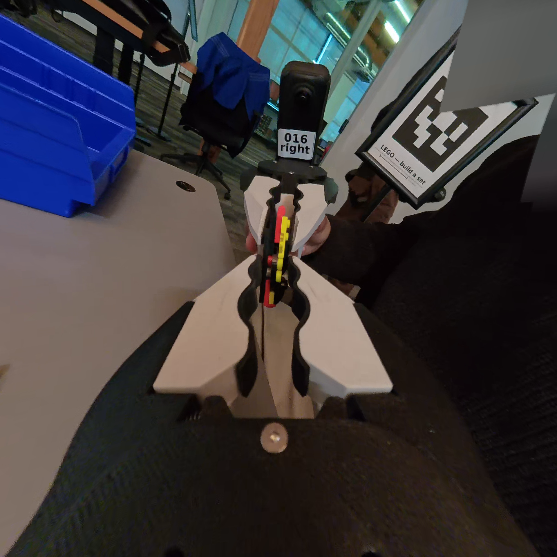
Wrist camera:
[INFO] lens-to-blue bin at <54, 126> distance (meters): 0.18
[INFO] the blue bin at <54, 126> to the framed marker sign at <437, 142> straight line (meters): 0.76
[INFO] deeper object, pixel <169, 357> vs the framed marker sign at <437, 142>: framed marker sign at <437, 142>
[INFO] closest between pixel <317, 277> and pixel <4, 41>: pixel <317, 277>
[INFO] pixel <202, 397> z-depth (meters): 0.06
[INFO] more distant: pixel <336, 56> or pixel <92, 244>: pixel <336, 56>
